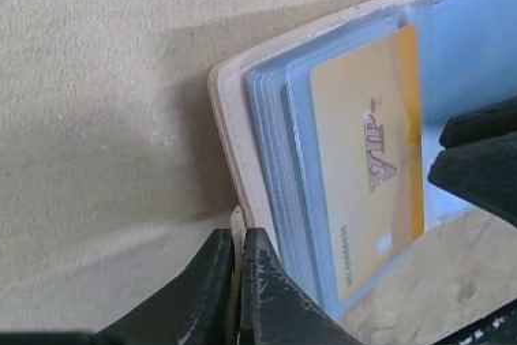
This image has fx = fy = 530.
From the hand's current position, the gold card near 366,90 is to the right.
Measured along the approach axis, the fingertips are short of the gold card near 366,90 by 5 cm.
